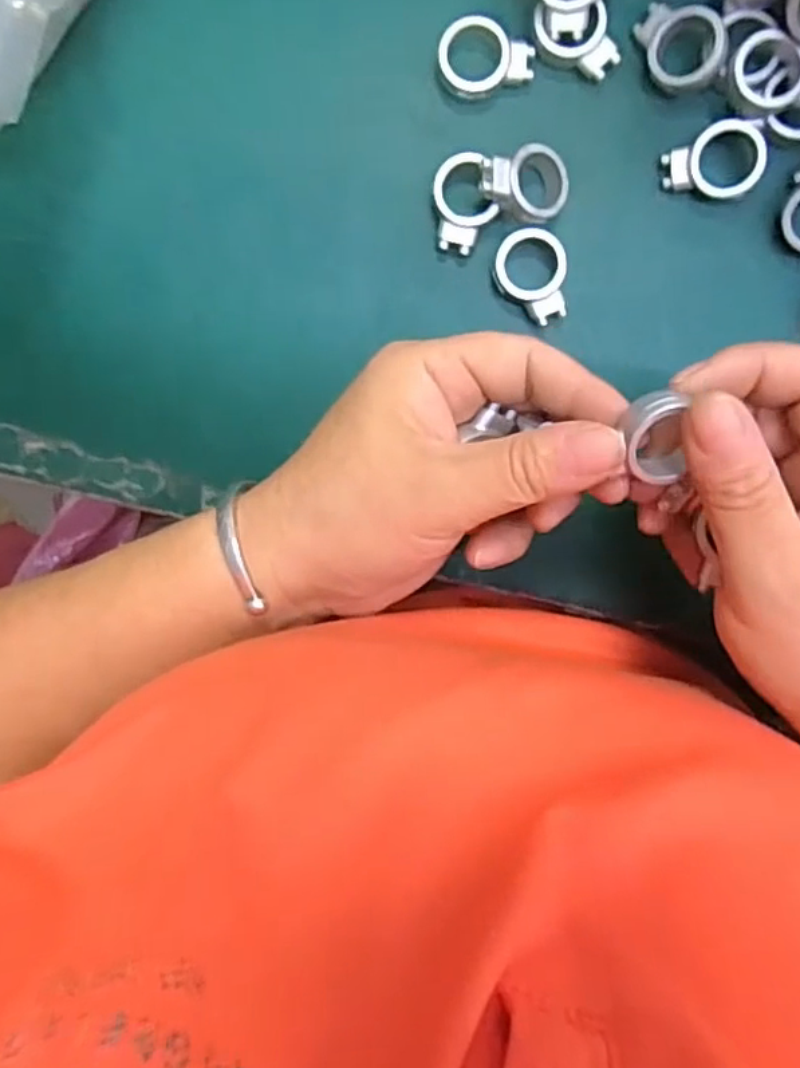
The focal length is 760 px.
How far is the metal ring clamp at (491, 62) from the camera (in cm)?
27.5
